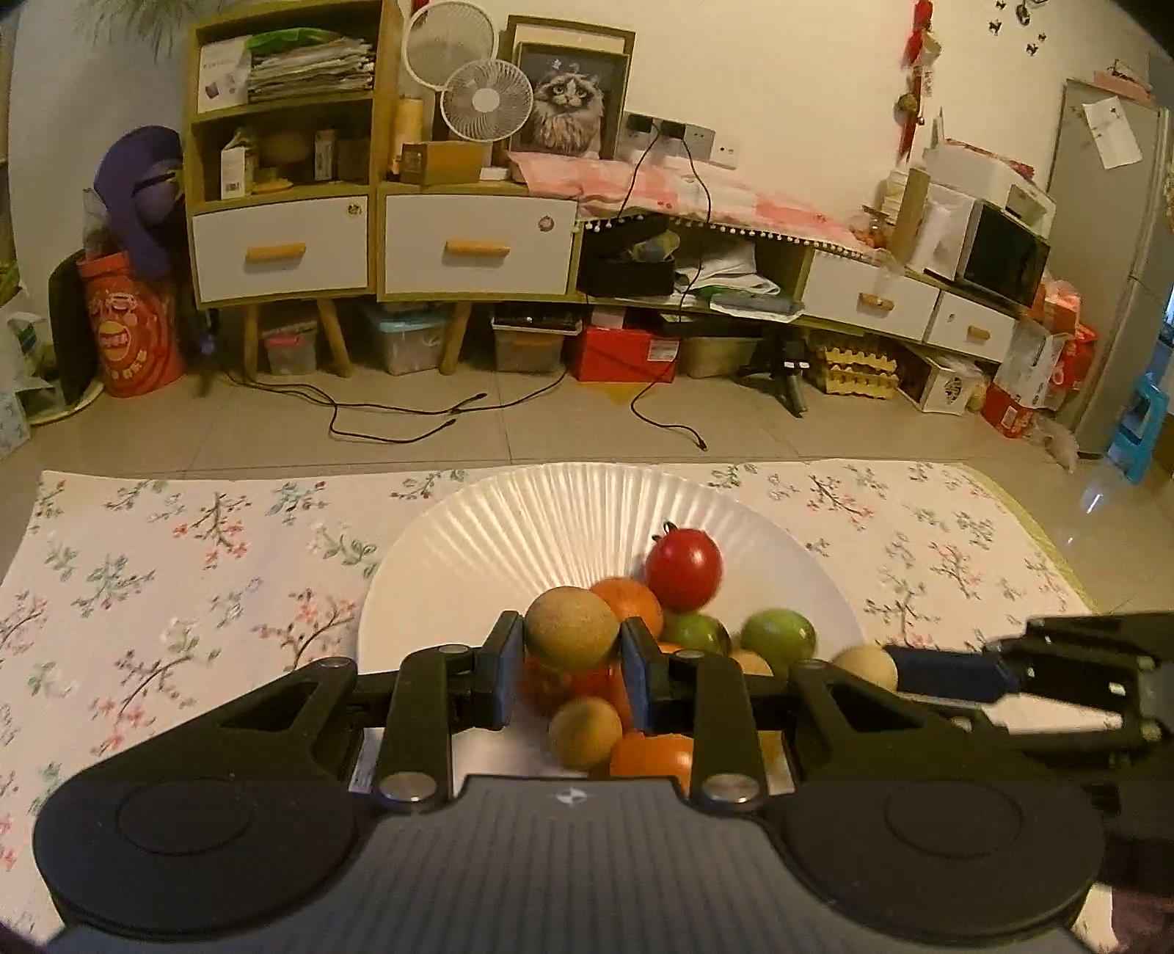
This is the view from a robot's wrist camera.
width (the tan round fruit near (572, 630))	2.5 cm
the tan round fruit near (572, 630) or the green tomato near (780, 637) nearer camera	The tan round fruit
